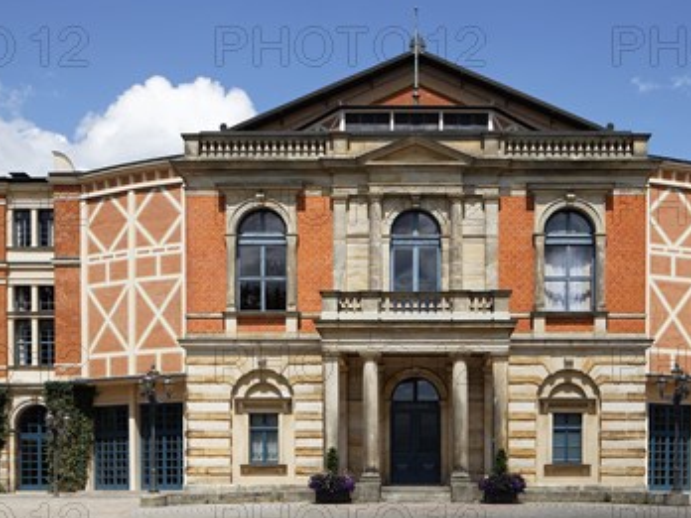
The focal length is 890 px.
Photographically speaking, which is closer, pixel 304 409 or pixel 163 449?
pixel 304 409

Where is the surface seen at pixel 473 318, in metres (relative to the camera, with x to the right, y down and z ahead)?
(4.04, 1.87, 27.90)

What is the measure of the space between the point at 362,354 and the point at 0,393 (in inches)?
711

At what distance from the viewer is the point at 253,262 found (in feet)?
102

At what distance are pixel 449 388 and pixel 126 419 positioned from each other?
14.3 meters

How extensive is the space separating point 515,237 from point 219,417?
1169cm

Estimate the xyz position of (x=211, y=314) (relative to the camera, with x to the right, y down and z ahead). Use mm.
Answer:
(-4536, 1891, 30803)

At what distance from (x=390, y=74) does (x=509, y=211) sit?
7.91 metres

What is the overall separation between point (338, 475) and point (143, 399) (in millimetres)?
11326

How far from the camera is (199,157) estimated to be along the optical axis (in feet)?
101

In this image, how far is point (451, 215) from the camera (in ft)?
98.2

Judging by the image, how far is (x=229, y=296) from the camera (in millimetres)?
30698

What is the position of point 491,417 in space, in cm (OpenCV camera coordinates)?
(480, 522, 2909)

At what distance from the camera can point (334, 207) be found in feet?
99.8

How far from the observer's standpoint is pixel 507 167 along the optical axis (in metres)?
29.9

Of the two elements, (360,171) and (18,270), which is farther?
(18,270)

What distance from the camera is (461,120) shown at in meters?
32.2

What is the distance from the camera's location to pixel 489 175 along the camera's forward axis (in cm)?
3011

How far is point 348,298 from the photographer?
28.7m

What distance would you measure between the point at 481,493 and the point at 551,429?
3.43 m

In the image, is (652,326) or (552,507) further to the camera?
(652,326)
